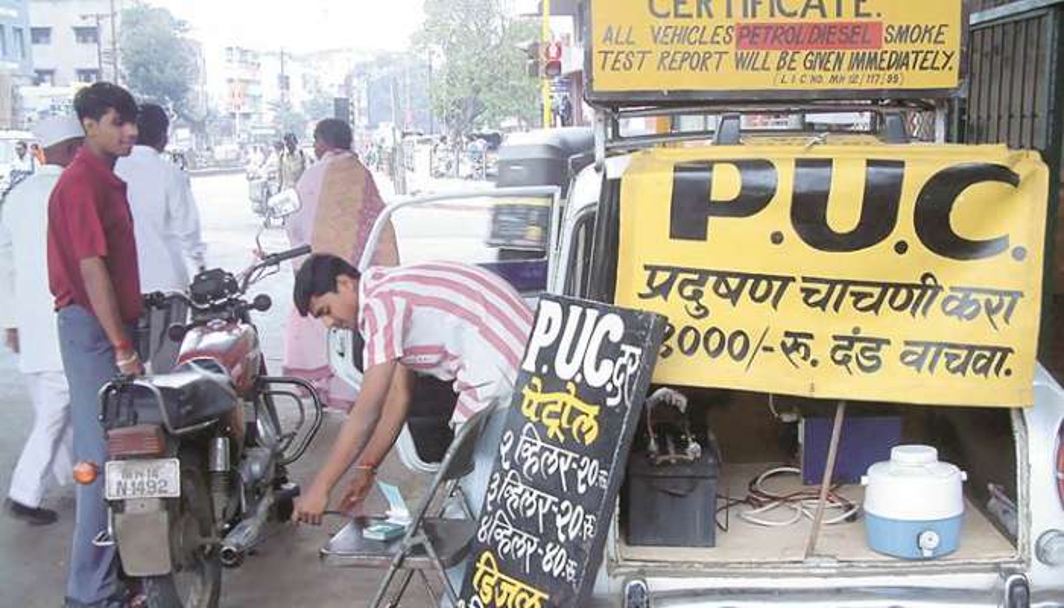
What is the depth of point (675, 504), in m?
3.148
